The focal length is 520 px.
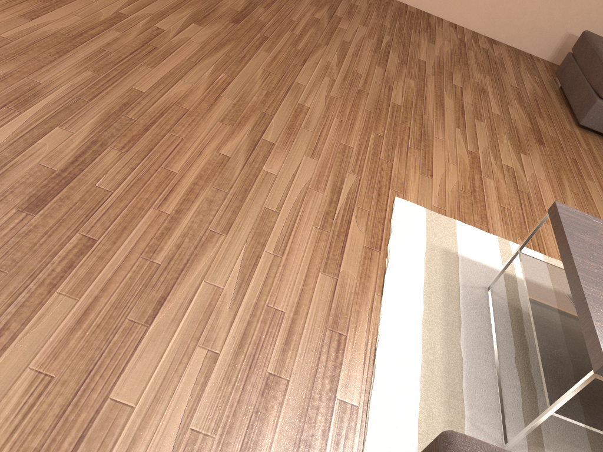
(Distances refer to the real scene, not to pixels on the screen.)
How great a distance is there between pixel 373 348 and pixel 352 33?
346 centimetres

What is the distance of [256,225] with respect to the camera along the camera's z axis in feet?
7.73

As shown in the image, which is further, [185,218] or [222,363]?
[185,218]

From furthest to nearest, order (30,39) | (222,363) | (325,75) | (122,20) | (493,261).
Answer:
1. (325,75)
2. (122,20)
3. (30,39)
4. (493,261)
5. (222,363)

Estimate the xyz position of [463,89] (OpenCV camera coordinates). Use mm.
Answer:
(1392, -1170, 4481)

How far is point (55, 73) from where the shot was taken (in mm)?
2769

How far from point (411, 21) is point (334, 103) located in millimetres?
2602

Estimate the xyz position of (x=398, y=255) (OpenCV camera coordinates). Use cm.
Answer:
(46, 14, 249)

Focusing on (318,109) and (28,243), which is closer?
(28,243)

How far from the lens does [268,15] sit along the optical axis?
14.4 ft

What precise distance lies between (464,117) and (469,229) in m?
1.50

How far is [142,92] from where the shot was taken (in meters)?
2.89

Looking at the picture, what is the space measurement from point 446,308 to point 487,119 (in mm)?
2347

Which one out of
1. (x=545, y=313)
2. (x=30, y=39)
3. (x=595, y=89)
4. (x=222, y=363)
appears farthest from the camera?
(x=595, y=89)

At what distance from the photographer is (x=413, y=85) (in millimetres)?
4203

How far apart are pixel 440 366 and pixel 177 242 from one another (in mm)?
1161

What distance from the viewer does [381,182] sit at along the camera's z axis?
2953 millimetres

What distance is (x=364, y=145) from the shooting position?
10.5 feet

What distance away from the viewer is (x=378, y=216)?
270 centimetres

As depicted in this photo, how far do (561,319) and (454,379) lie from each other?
1.63 feet

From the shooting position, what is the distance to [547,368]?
185 centimetres

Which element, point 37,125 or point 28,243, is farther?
point 37,125

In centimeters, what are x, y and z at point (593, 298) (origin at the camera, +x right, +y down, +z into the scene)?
(97, 24, 173)
